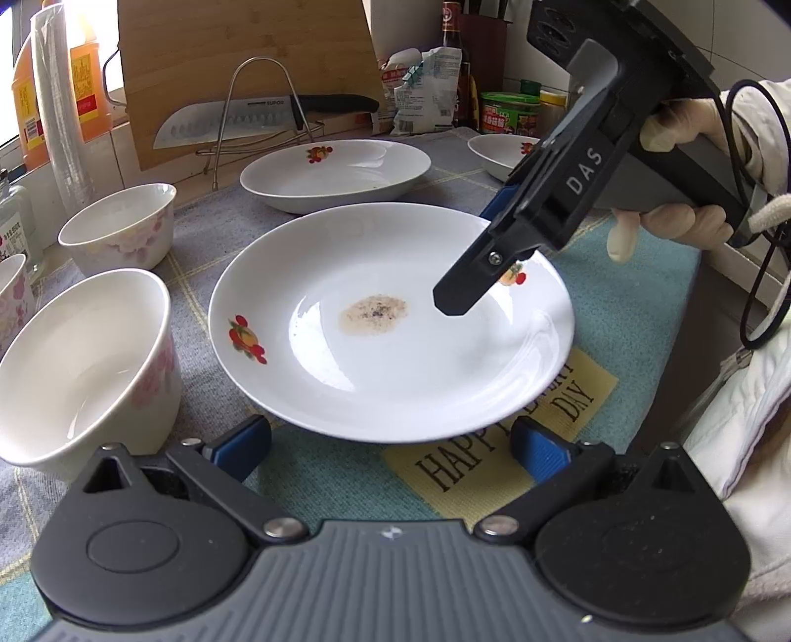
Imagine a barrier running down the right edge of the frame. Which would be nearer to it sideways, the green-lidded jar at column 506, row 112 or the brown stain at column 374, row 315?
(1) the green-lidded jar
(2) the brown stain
1
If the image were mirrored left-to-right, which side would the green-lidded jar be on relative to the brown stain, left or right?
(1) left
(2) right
1
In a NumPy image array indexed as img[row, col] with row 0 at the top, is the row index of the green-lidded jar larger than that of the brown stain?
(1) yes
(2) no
2
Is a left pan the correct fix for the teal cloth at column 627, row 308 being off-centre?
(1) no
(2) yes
1
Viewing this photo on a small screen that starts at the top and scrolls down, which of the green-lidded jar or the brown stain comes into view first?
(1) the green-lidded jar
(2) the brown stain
1
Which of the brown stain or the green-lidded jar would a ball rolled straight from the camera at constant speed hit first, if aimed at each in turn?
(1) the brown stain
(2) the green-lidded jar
1
